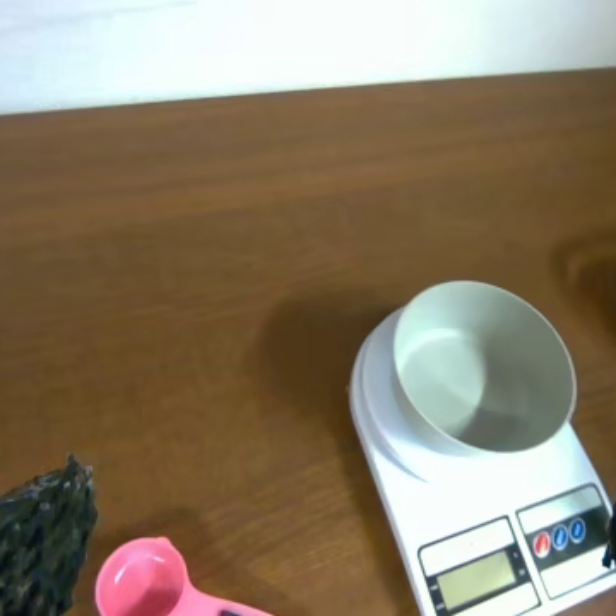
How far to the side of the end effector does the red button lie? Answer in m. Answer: Roughly 0.117 metres right.
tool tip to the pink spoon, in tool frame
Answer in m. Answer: 0.123 metres left, 0.202 metres down and 0.139 metres forward from the fingertips.
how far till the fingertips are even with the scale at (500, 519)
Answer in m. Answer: 0.191 metres forward.
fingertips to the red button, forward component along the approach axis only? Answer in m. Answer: Around 0.184 metres to go.
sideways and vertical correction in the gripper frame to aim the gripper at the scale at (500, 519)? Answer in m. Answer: The sideways and vertical offset from the gripper's axis to the scale at (500, 519) is 0.090 metres right and 0.208 metres down.
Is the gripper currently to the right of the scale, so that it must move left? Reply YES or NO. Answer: NO
